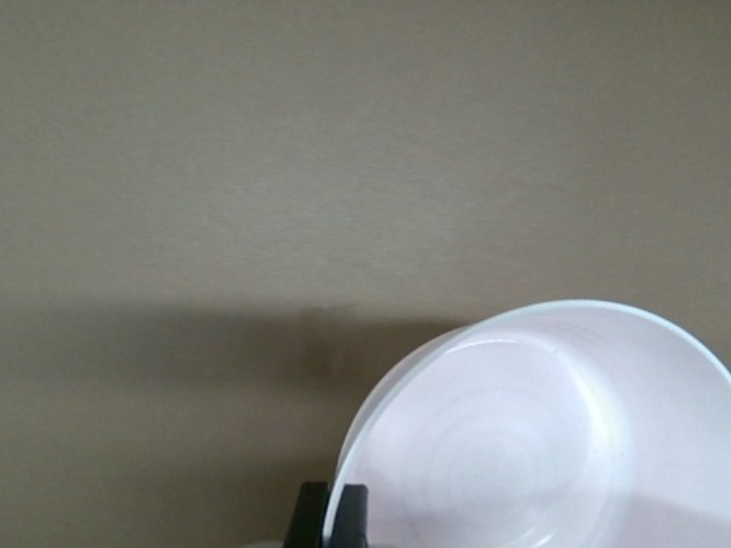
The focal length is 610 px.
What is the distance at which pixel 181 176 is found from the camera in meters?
0.244

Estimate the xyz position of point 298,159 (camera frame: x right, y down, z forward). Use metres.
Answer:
(-0.027, -0.046, 0.247)

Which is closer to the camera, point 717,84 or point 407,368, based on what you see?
point 407,368

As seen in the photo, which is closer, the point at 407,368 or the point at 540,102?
the point at 407,368

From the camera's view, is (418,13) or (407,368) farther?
(418,13)

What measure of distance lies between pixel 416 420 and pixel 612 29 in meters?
0.185

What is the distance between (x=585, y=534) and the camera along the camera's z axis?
0.194 m

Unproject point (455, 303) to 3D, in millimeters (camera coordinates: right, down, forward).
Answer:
(37, 12, 252)

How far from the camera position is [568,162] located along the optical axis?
0.255 m

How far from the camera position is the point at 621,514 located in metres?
0.189

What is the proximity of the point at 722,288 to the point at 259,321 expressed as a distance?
0.199 metres

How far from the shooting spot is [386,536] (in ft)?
0.619

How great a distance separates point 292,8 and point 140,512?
0.212m

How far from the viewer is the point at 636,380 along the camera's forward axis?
0.586 feet

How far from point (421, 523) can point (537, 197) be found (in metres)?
0.139

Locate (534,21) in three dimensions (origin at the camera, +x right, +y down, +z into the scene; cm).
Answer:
(7.0, -10.5, 25.4)

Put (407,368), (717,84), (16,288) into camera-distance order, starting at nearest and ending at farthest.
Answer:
(407,368) < (16,288) < (717,84)

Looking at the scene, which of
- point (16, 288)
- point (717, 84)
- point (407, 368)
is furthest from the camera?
point (717, 84)

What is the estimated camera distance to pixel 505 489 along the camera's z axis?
0.199 metres

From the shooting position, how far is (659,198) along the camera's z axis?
25.8cm

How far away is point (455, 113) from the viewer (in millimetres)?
252

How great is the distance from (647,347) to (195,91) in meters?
0.189

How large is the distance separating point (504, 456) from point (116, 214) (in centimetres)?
17.2
